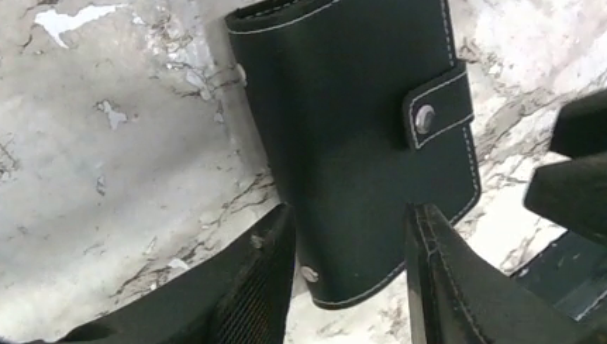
From the lens, the point at column 592, row 237 is about one hundred thirty-six millimetres away.
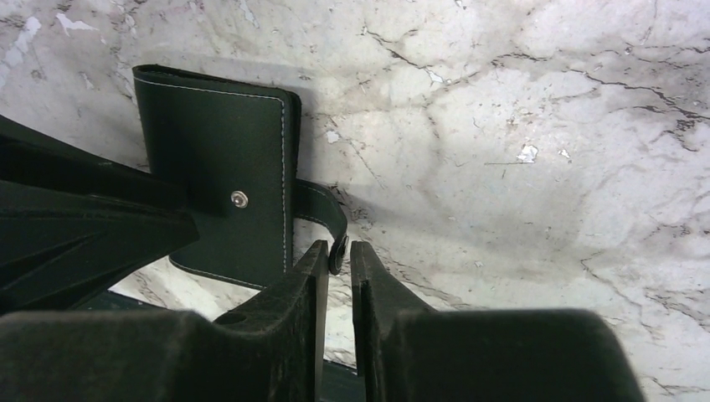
From the lens, the point at column 293, row 249 is about one hundred ninety-seven millimetres away.
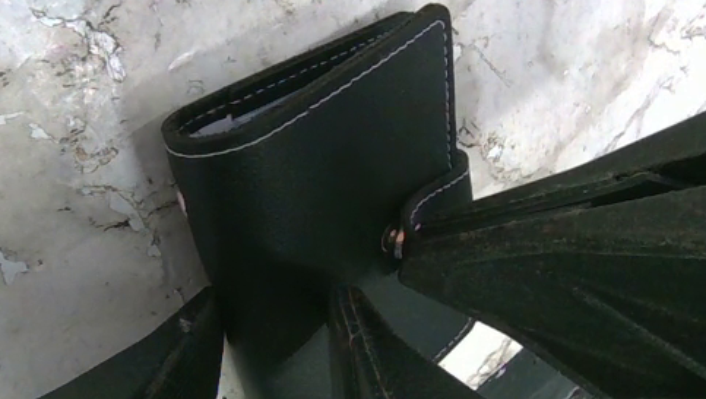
From the lens, the point at column 173, row 98 is about one hundred twenty-three millimetres away.
